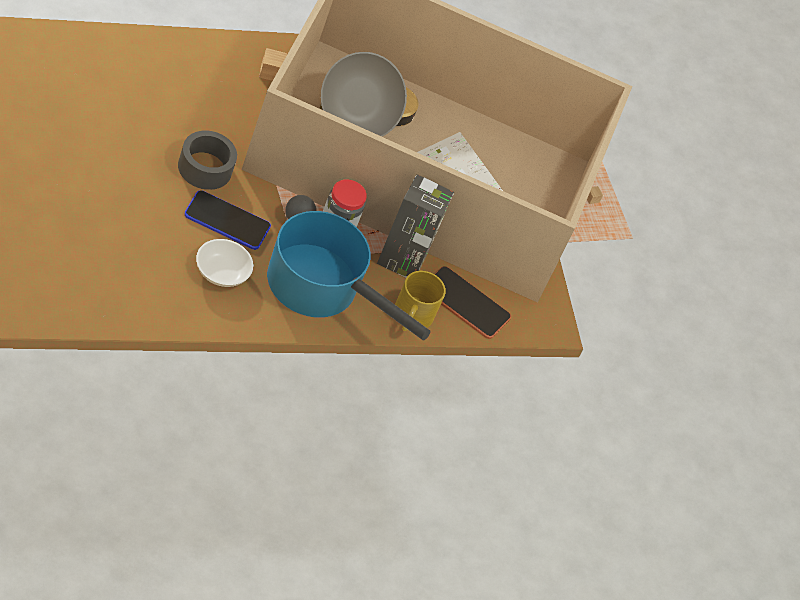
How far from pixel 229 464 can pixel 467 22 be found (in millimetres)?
1182

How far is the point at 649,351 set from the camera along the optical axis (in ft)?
18.79

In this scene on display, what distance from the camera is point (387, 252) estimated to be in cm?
442.5

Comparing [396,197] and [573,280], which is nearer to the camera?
[396,197]

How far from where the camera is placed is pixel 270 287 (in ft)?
14.29

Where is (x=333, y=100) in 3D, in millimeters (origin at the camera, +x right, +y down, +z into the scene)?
(-125, -376, 4597)

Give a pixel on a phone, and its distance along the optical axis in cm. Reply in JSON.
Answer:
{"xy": [472, 304], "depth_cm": 444.8}

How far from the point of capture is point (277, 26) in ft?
19.86

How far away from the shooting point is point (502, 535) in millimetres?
5297

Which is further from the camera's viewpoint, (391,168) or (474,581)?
(474,581)

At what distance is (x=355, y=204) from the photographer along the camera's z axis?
4.38 meters

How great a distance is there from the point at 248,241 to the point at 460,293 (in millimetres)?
399

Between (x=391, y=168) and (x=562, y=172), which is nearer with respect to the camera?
(x=391, y=168)

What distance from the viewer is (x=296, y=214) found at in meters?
4.42

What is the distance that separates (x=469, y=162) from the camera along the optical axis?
15.047 ft

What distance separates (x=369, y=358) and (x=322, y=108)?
105.4 centimetres

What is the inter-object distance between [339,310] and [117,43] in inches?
28.05

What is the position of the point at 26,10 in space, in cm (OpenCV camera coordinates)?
(-89.8, -69.6, 586.5)

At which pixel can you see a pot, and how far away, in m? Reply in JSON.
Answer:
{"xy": [326, 269], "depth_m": 4.412}
